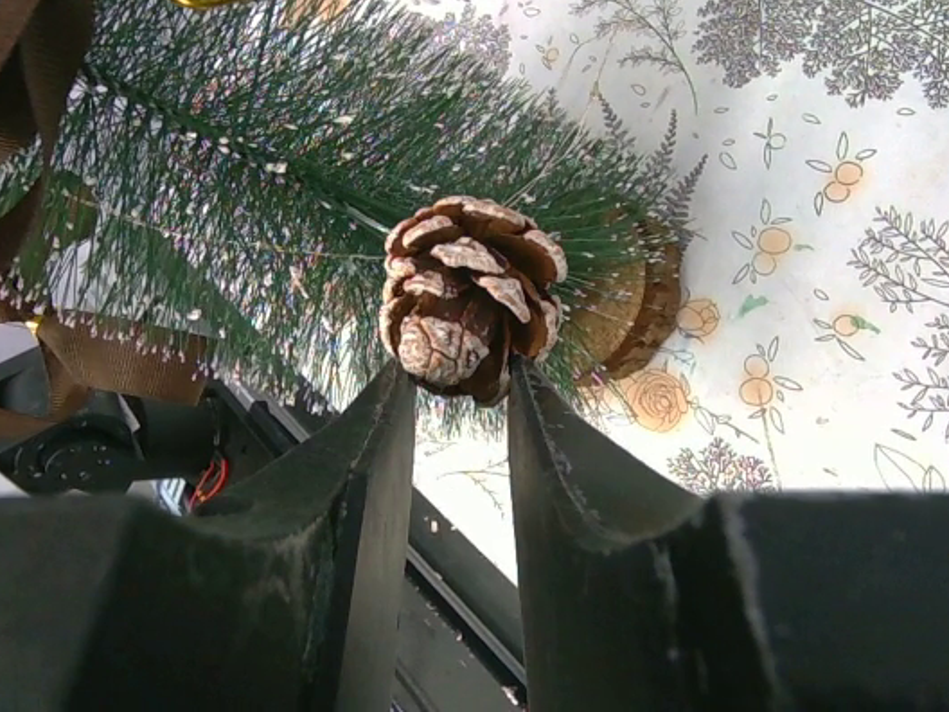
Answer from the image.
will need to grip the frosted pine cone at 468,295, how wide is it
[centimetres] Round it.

4 centimetres

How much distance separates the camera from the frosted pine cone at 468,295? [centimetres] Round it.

13 centimetres

